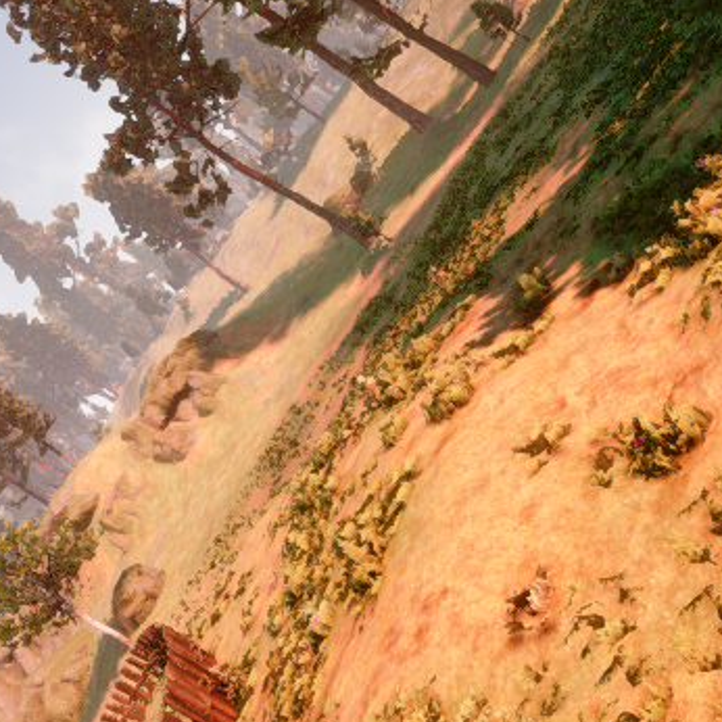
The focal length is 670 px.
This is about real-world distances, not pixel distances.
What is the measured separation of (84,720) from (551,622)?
48.9m

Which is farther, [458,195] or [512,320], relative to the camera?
[458,195]

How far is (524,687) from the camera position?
507 centimetres

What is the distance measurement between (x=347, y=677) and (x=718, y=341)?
492 cm

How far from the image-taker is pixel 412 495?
8.06 m

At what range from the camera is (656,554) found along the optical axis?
5.24m

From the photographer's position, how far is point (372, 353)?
1075 inches

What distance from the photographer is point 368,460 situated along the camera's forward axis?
10.6 metres

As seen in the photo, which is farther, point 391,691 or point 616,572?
point 391,691

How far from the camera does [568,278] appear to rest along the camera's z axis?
10.7 m

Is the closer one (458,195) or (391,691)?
(391,691)

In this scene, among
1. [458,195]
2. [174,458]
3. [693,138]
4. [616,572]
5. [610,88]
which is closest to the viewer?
[616,572]

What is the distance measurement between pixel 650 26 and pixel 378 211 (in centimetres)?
3321

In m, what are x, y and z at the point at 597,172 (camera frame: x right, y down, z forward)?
(4.53, -3.67, 13.33)

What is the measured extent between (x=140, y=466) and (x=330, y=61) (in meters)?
35.2

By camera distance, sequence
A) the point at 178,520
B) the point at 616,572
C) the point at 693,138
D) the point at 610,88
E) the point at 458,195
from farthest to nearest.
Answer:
the point at 178,520
the point at 458,195
the point at 610,88
the point at 693,138
the point at 616,572

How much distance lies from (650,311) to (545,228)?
655cm

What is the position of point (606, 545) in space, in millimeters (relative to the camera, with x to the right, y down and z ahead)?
(1959, 1493, 5620)

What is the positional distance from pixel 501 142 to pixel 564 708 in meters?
24.7

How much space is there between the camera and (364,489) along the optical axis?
32.8ft

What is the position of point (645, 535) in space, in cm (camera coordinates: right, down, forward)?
(220, 136, 544)

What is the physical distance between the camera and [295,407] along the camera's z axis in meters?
38.0

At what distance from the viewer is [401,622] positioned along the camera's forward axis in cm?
658
